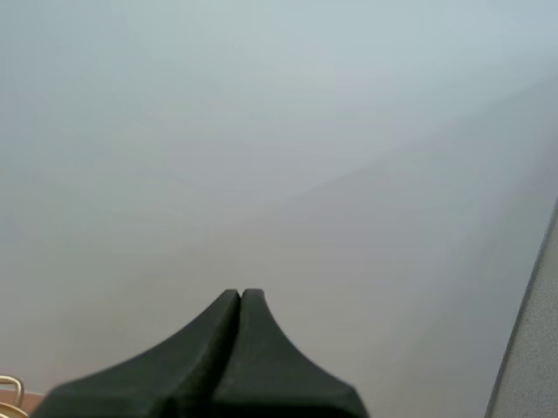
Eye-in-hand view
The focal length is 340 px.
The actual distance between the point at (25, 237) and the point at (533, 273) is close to 0.73 m.
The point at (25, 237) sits 0.45 m from the camera.
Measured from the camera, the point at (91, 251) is 0.46 m away.
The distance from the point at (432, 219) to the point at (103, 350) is 0.51 m.
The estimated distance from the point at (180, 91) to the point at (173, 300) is 0.28 m.
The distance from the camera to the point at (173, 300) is 0.47 m.
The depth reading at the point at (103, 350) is 0.48 m.
